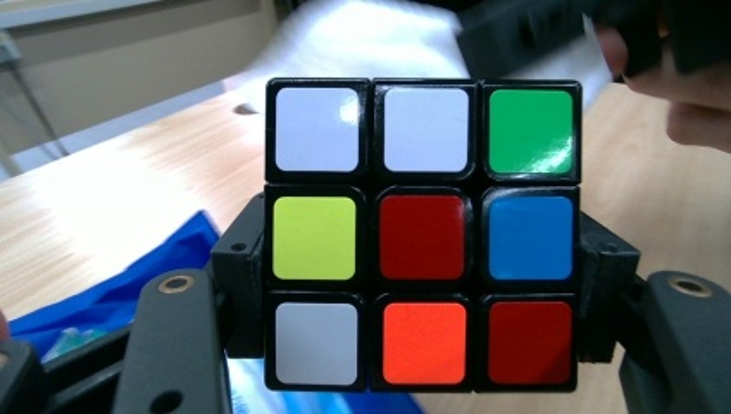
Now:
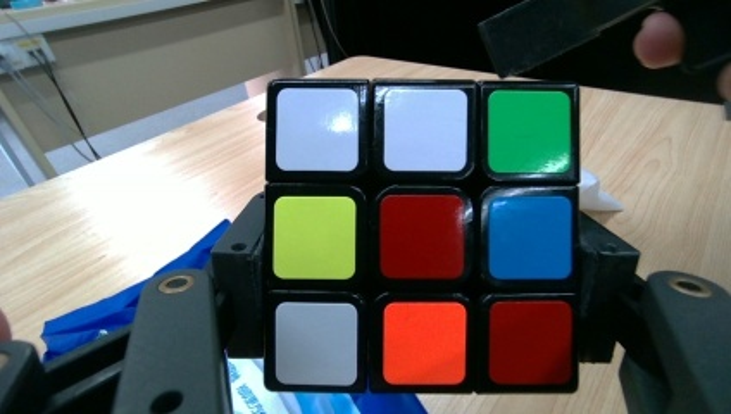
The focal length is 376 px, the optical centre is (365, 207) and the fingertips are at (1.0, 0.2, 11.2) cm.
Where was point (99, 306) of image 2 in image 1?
[64, 304]
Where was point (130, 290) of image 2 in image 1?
[97, 287]
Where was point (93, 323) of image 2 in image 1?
[59, 322]
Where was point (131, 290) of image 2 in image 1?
[99, 287]
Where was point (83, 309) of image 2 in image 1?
[47, 308]
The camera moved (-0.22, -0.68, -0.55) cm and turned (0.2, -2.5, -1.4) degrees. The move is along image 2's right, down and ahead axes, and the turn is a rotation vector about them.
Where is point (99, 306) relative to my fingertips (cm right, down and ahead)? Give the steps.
Same point in image 1: (64, 304)
Lens distortion: small
Without the rotation = (64, 304) rotated by (-0.2, 2.5, 1.4) degrees = (88, 295)
Shift in x = 88 - 99 = -11 px
Pixels from centre = 88 - 365 = -277 px
Depth = (focal length * move right - pixels from centre * move ahead) / shift = (376 * (-0.22) - (-277) * (-0.55)) / (-11) = (-82.72 - 152.35) / (-11) = -235.07 / (-11) = 21.4 cm
Right of the camera: about -15.4 cm
Down from the camera: about 5.7 cm
Offset = (right, down, depth) - fingertips = (-15.4, 5.7, 21.4) - (1.0, 0.2, 11.2) = (-16.4, 5.5, 10.2) cm
Between the fingers? no
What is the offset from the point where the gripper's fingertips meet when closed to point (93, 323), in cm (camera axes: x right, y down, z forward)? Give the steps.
Same point in image 1: (59, 322)
Lens distortion: small, but the shift is too small to rely on once the turn is undone
Depth by eye: about 19.5 cm
Right of the camera: about -14.3 cm
Down from the camera: about 6.1 cm
Offset = (right, down, depth) - fingertips = (-14.3, 6.1, 19.5) - (1.0, 0.2, 11.2) = (-15.3, 5.9, 8.3) cm
Between the fingers? no
